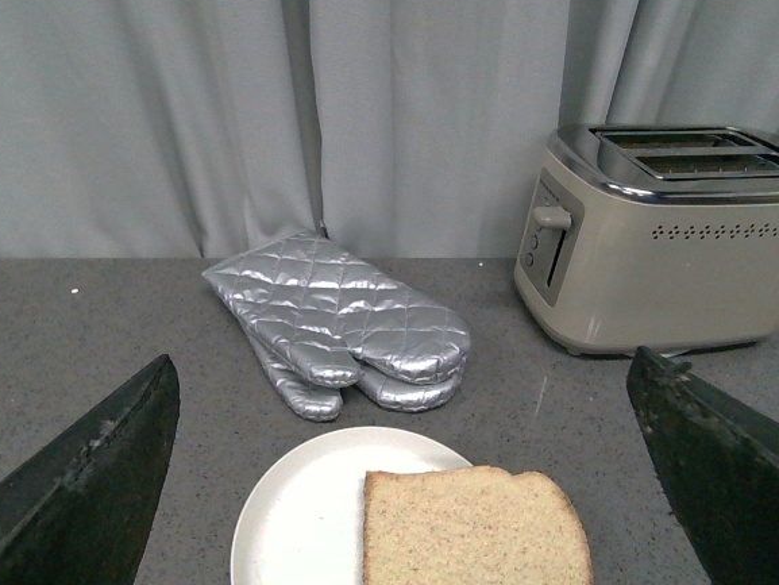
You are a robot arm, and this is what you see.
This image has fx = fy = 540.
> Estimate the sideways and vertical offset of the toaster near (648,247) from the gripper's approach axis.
Right by 24.1 cm, then down by 14.0 cm
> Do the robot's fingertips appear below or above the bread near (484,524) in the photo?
Above
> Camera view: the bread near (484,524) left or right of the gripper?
Right
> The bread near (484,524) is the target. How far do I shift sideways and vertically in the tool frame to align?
Right by 8.0 cm, then down by 25.3 cm
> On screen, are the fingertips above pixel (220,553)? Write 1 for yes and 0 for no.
1
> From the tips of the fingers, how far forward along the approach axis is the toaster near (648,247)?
About 31.5 cm
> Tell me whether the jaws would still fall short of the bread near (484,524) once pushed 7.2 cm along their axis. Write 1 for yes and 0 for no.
1
